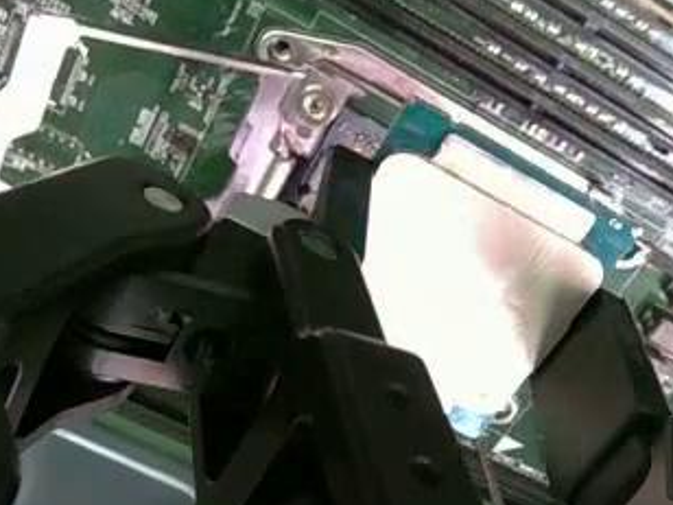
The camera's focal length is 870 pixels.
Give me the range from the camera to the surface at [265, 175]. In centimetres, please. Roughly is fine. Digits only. 20
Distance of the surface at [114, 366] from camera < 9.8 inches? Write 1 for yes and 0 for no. 1
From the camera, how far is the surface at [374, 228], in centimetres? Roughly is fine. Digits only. 14
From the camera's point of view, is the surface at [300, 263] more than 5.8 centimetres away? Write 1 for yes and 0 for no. 1
